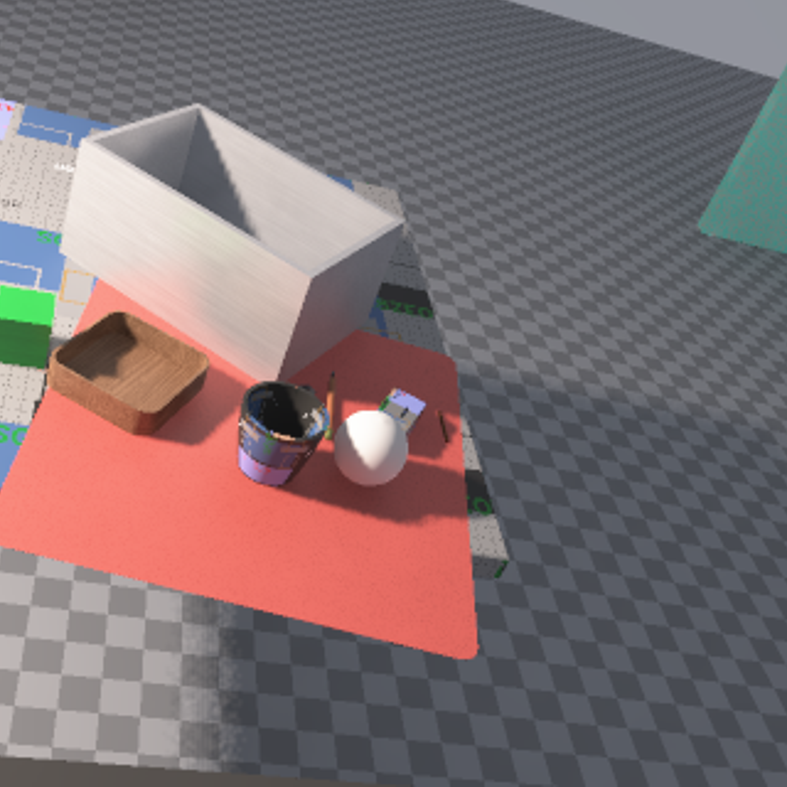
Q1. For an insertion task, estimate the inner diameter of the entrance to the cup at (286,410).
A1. 7 cm

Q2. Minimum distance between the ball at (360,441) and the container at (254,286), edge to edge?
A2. 10 cm

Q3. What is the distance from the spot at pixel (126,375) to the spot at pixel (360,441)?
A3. 24 cm

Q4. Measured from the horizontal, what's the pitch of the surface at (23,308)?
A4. 1 degree

